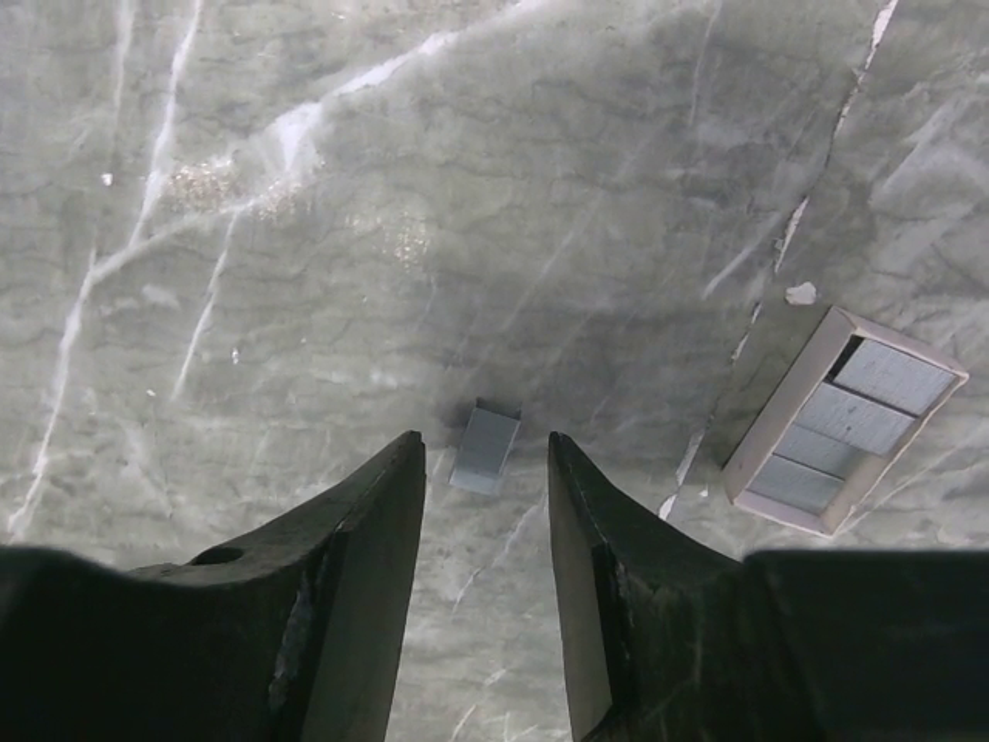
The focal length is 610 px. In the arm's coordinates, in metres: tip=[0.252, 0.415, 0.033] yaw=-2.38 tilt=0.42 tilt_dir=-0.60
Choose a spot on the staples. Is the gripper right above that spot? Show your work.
Staples: pixel (486, 452)
Spot straight below the gripper: (490, 414)
Offset right in the picture ≈ -0.001 m
Offset up in the picture ≈ -0.011 m
Picture right, in the arm's axes = (cos(yaw), sin(yaw)) = (cos(-2.38), sin(-2.38)) = (-0.724, -0.690)
Picture up, in the arm's axes = (-sin(yaw), cos(yaw)) = (0.690, -0.724)
Move = offset right × picture right + offset up × picture up = -0.001 × (-0.724, -0.690) + (-0.011) × (0.690, -0.724) = (-0.007, 0.009) m
Goal = tip + move = (0.252, 0.415) + (-0.007, 0.009) = (0.245, 0.424) m
Distance to move = √((-0.007)² + 0.009²) = 0.011 m
Lined up (within 0.02 m)? 0.011 < 0.02, so yes
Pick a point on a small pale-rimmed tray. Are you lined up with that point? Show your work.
Small pale-rimmed tray: pixel (779, 421)
Spot straight below the gripper: (490, 414)
Offset right in the picture ≈ 0.072 m
Offset up in the picture ≈ 0.005 m
Picture right, in the arm's axes = (cos(yaw), sin(yaw)) = (cos(-2.38), sin(-2.38)) = (-0.724, -0.690)
Picture up, in the arm's axes = (-sin(yaw), cos(yaw)) = (0.690, -0.724)
Move = offset right × picture right + offset up × picture up = 0.072 × (-0.724, -0.690) + 0.005 × (0.690, -0.724) = (-0.049, -0.053) m
Goal = tip + move = (0.252, 0.415) + (-0.049, -0.053) = (0.203, 0.362) m
Distance to move = √((-0.049)² + (-0.053)²) = 0.072 m
Lined up (within 0.02 m)? 0.072 ≥ 0.02, so no
